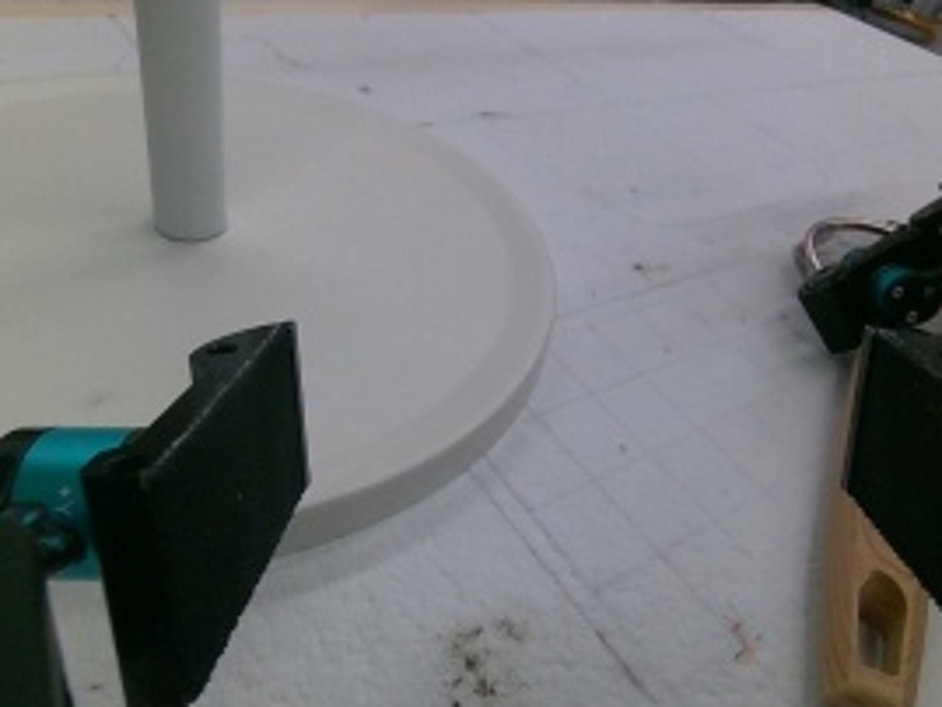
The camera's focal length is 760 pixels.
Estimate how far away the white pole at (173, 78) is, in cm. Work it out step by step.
Real size ~ 1.8 cm
Edges: (142, 79), (219, 77)
Size in the image = sqrt((219 - 142)**2 + (79 - 77)**2) = 77 px
Distance = focal length * real size / size in the image = 760 * 1.8 / 77 = 17.8 cm
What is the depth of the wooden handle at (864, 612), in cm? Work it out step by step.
Real size ~ 2.0 cm
Edges: (829, 611), (927, 614)
Size in the image = sqrt((927 - 829)**2 + (614 - 611)**2) = 98 px
Distance = focal length * real size / size in the image = 760 * 2.0 / 98 = 15.5 cm
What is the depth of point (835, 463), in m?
0.208
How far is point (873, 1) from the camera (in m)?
3.208
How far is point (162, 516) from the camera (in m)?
0.065
